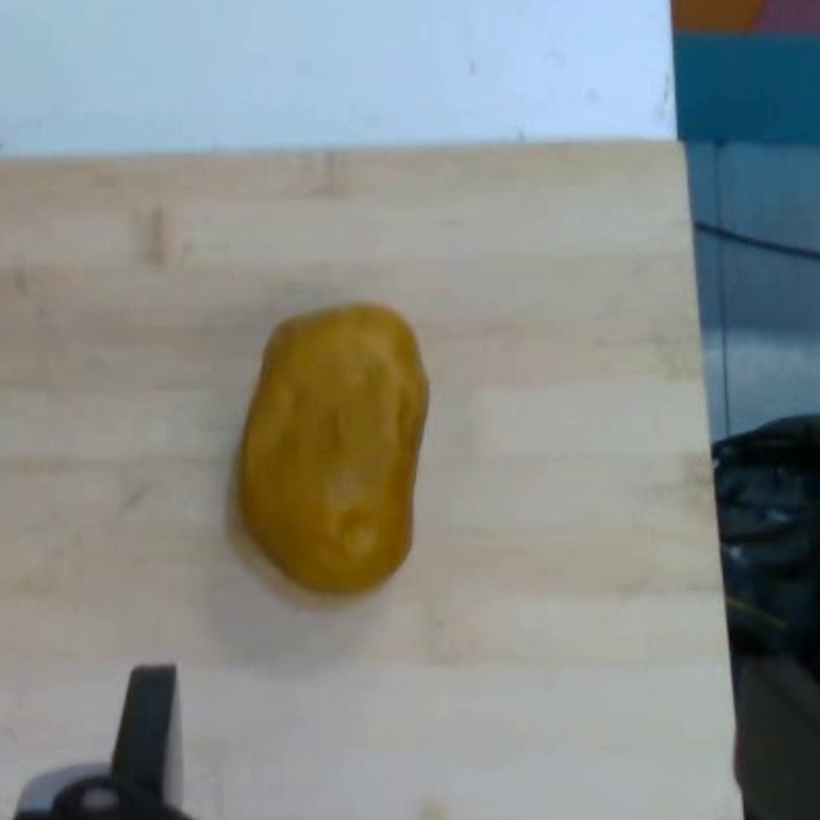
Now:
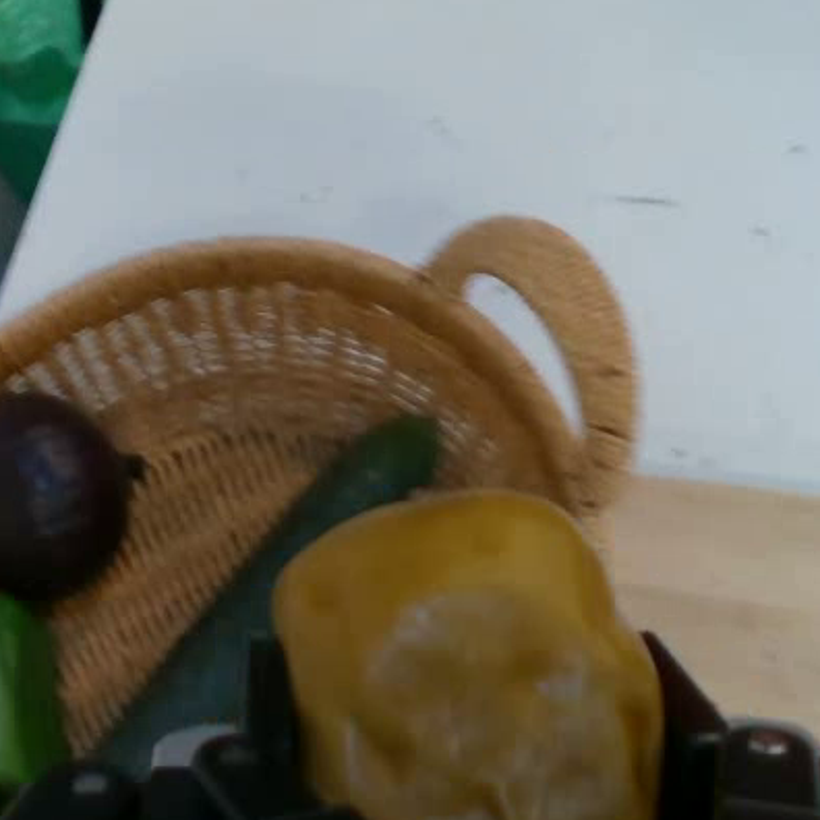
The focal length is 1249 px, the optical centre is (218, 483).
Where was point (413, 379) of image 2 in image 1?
out of view
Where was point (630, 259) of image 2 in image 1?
out of view
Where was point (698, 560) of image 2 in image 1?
out of view
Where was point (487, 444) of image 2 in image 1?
out of view
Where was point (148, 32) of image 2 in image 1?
out of view
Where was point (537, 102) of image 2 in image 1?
out of view
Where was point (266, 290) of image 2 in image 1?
out of view
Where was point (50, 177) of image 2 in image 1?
out of view
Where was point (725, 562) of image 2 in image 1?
[3, 233]
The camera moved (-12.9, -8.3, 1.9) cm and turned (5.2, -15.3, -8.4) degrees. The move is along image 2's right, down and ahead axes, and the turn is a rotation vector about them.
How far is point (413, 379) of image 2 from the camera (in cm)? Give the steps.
Match in image 1: out of view, so can't triangulate
Estimated depth ≈ 49.1 cm
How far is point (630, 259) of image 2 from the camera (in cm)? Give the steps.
Match in image 1: out of view, so can't triangulate
Estimated depth ≈ 53.9 cm
